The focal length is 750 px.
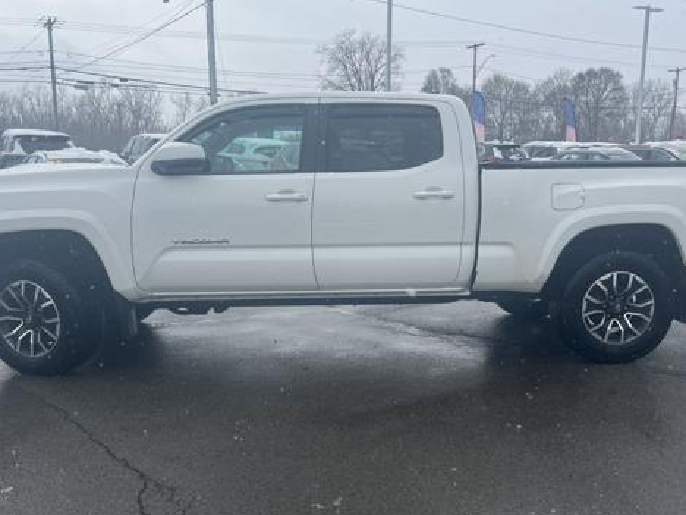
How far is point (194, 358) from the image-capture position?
6.22 metres

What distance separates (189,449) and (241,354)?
6.73 feet

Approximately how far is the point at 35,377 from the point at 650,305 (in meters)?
4.71

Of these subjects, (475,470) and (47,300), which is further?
(47,300)

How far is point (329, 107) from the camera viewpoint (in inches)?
220

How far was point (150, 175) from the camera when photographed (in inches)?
214

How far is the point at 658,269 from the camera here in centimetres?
567

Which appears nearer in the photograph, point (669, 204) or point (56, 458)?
point (56, 458)

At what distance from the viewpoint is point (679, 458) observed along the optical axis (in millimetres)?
4137

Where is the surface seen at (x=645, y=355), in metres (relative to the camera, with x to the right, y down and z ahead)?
(2.47, 0.80, 6.08)

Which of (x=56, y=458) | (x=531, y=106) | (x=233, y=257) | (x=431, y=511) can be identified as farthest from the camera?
(x=531, y=106)

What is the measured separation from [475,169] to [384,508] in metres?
2.78

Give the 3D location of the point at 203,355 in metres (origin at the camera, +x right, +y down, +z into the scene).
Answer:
(-1.18, 0.83, 6.30)

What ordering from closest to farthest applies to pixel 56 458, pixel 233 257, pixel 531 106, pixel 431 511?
pixel 431 511 < pixel 56 458 < pixel 233 257 < pixel 531 106

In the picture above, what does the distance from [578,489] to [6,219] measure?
4231 mm

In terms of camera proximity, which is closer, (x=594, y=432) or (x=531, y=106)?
(x=594, y=432)

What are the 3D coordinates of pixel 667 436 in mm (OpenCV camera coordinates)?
(1949, 1073, 4444)

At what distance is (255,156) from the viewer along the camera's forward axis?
5527 mm

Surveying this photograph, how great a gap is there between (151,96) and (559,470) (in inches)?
3065

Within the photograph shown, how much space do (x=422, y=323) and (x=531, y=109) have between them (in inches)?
2931

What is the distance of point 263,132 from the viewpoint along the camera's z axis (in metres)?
5.60

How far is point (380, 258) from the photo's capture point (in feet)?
17.9

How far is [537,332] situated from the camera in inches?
276
